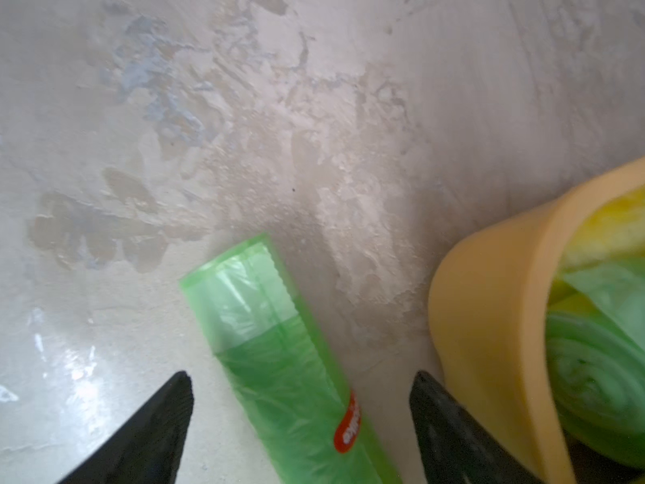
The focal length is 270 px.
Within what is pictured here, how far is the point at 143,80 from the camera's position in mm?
130

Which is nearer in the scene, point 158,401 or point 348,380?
point 158,401

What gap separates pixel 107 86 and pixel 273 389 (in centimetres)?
15.4

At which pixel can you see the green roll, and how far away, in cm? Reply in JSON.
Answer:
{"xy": [274, 356], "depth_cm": 10.6}

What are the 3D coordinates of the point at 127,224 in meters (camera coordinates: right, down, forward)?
(-0.094, -0.008, 0.123)

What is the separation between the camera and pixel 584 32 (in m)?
0.211

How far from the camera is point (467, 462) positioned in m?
0.071

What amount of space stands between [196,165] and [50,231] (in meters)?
0.071

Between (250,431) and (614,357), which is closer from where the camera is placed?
(614,357)

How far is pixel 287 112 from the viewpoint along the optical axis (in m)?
0.147

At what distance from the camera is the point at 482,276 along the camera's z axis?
4.33 inches

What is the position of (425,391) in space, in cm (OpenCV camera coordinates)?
(3.3, 4.5, 9.2)

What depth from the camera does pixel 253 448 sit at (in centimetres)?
13.0

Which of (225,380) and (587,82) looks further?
(587,82)

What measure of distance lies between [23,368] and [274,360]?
11.3cm

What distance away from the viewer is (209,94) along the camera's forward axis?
0.451ft

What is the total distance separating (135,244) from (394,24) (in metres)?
0.188

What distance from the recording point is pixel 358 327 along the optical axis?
15.2 centimetres
